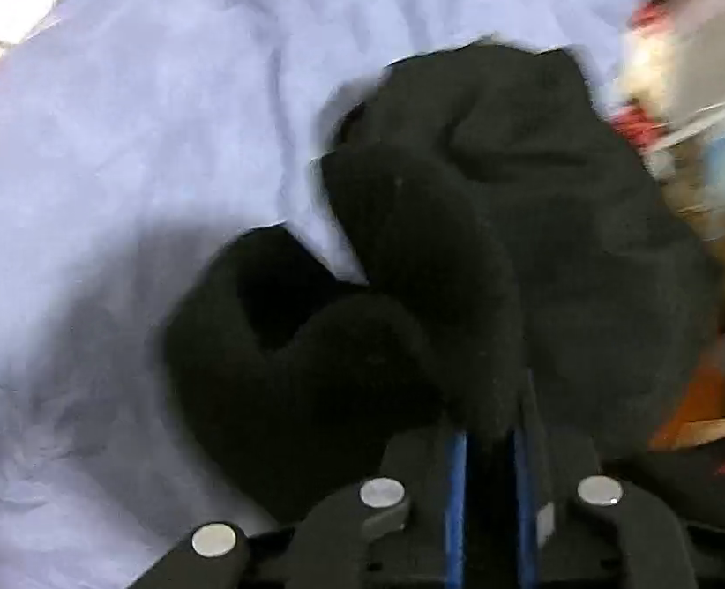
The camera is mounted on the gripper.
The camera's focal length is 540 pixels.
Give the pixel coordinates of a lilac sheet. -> column 51, row 239
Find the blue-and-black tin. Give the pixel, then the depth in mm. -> blue-and-black tin not found
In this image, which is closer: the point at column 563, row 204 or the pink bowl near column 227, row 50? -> can't see any pink bowl
